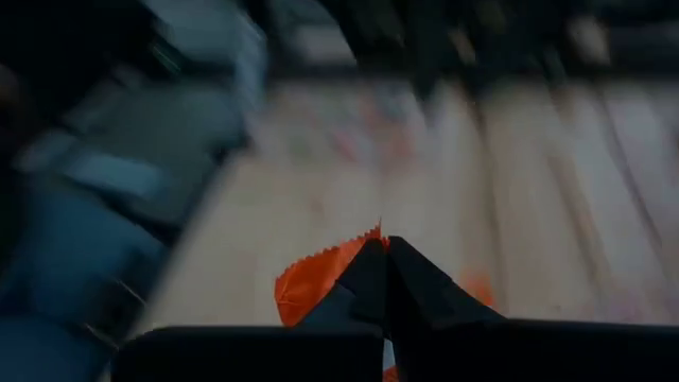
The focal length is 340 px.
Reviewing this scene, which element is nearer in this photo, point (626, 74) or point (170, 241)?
point (170, 241)

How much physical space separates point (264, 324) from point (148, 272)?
0.469 ft

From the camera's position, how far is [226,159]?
0.474 m

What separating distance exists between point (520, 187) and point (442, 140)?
4.46 inches

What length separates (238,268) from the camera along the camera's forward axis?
13.94 inches

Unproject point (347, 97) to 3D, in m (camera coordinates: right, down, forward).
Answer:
(0.007, -0.146, 0.532)

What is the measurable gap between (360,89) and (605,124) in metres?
0.333

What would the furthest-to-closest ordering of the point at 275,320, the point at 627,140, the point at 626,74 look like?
the point at 626,74
the point at 627,140
the point at 275,320

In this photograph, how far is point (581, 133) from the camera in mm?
429

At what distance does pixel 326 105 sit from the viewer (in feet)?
1.711

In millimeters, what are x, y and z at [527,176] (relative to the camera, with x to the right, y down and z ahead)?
(211, -18, 391)

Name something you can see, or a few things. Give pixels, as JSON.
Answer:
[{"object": "orange wrapper", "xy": [317, 281]}]

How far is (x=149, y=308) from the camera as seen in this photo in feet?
1.097

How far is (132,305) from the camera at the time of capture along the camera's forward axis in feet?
1.037

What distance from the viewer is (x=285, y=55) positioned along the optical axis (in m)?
0.599

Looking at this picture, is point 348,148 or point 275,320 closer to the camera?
point 275,320

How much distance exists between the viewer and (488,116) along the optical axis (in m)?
0.472

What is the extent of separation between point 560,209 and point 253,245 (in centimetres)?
32.6
